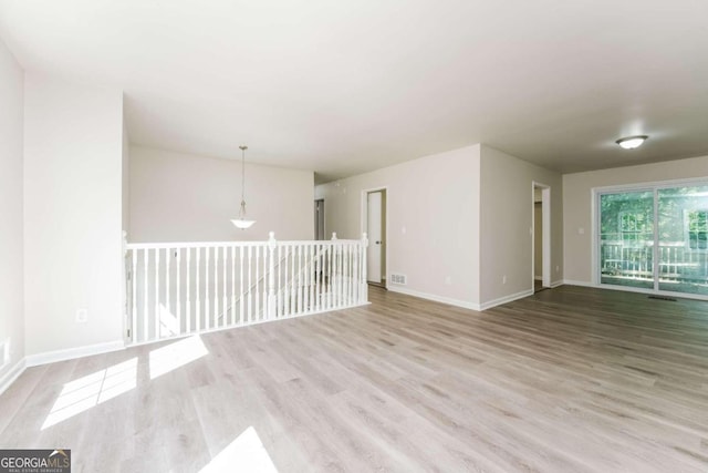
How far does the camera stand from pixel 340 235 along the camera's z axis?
24.4 feet

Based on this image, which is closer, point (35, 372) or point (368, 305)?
point (35, 372)

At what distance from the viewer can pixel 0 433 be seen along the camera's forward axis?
65.0 inches

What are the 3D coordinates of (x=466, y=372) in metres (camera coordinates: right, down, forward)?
(0.92, 1.12, 2.43)

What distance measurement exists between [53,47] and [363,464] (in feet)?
11.3

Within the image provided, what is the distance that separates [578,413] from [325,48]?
299 cm

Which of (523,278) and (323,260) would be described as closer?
(323,260)

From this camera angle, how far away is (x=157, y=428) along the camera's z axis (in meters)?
1.71

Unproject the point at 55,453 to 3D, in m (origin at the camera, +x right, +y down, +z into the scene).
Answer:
(-1.51, 1.10, 1.50)

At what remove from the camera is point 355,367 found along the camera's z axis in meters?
2.52

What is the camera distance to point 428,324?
3.74 meters

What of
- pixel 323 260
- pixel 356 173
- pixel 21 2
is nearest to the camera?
pixel 21 2

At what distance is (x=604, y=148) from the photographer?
15.3ft

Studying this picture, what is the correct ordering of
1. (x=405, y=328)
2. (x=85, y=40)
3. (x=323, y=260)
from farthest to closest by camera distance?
(x=323, y=260), (x=405, y=328), (x=85, y=40)

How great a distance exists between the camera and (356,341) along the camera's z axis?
10.2 ft

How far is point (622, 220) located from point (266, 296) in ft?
23.3

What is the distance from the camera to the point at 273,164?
5.83m

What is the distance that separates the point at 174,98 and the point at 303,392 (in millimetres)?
3009

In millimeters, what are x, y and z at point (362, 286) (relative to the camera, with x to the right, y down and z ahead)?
(134, 803, 4785)

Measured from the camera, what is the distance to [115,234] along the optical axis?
9.11 ft

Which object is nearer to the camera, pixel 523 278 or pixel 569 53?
pixel 569 53

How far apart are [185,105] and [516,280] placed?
5523 mm

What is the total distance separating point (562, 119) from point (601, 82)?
87 cm
